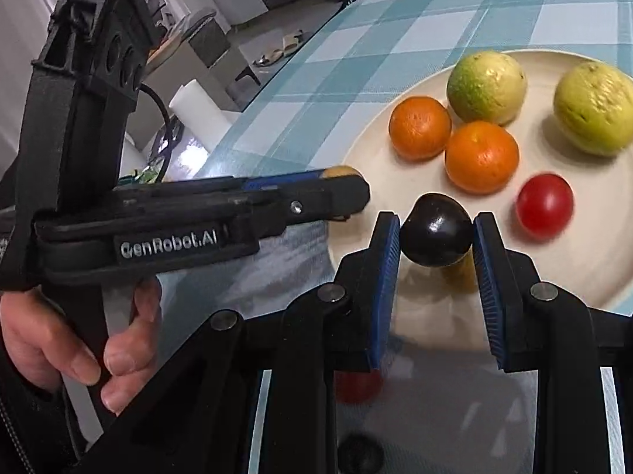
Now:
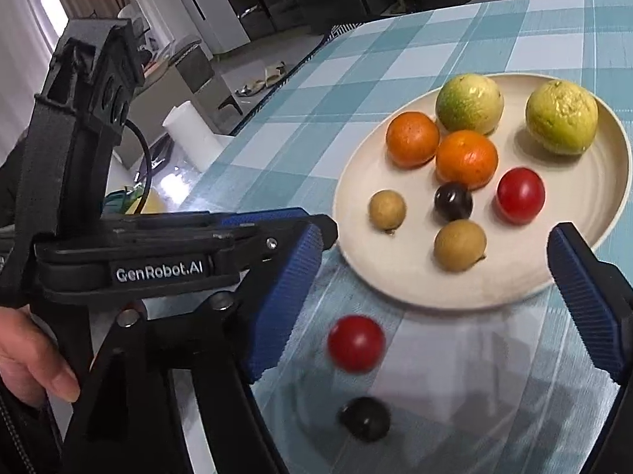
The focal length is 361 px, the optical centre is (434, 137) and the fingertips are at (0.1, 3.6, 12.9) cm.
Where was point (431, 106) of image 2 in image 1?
[442, 89]
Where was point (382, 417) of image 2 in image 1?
[374, 456]
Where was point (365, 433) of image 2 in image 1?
[356, 472]
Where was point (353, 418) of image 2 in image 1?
[343, 457]
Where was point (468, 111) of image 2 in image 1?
[484, 97]
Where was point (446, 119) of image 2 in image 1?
[459, 106]
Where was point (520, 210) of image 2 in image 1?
[544, 225]
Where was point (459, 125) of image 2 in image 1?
[474, 114]
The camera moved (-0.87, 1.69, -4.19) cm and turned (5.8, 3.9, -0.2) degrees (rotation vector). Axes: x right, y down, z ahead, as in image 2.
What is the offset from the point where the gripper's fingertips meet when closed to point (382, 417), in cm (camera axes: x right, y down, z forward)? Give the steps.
In image 1: (374, 456)
Lens distortion: too large to triangulate
Depth ≈ 13.8 cm
Right of the camera ≈ -2.6 cm
Down from the camera ≈ 14.0 cm
From the fingertips = (right, down, depth) − fingertips = (-2.6, 14.0, 13.8) − (0.1, 3.6, 12.9) = (-2.7, 10.4, 0.9) cm
Is that point where the fingertips would close? no
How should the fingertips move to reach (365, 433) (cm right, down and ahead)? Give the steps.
In image 1: (356, 472)
Lens distortion: too large to triangulate
Depth ≈ 13.0 cm
Right of the camera ≈ -3.4 cm
Down from the camera ≈ 14.6 cm
From the fingertips = (right, down, depth) − fingertips = (-3.4, 14.6, 13.0) − (0.1, 3.6, 12.9) = (-3.5, 11.0, 0.1) cm
Is that point where the fingertips would close? no
